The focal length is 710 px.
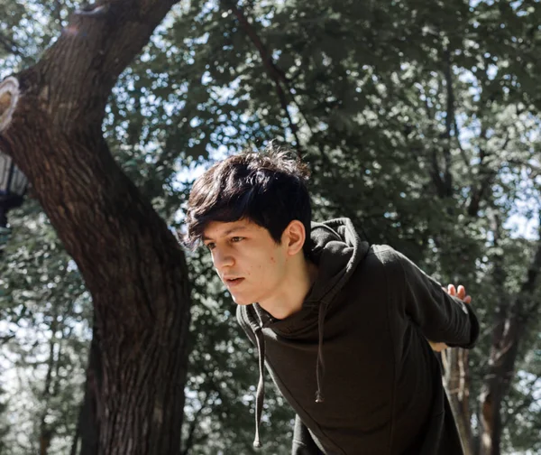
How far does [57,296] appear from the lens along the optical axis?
20.6ft

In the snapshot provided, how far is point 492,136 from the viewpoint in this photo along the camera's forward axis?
40.0 ft

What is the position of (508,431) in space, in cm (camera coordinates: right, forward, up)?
(541, 1606, -463)

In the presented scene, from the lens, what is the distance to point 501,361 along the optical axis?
10.9 m

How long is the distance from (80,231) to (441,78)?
27.8 ft

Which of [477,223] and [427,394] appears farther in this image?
[477,223]

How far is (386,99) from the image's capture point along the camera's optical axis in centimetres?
745

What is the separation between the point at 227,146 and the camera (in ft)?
19.7

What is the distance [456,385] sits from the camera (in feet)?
21.5

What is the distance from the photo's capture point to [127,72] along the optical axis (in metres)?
6.88

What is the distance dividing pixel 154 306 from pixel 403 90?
14.0 feet

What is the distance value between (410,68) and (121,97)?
327 cm

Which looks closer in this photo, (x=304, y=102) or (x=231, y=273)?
(x=231, y=273)

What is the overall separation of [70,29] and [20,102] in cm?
61

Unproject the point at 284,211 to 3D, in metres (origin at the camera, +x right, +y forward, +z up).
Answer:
(0.04, 2.04, 0.05)

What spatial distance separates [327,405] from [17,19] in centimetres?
733

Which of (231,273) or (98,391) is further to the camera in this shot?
(98,391)

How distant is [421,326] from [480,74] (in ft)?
12.2

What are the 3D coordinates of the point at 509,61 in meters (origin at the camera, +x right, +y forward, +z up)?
(1.81, 5.35, 1.25)

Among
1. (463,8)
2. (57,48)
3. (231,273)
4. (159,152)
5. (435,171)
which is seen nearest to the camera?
(231,273)

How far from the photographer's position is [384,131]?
6.98 m

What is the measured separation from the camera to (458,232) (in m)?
6.75

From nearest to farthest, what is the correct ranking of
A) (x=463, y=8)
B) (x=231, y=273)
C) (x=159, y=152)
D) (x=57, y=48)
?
(x=231, y=273)
(x=57, y=48)
(x=463, y=8)
(x=159, y=152)
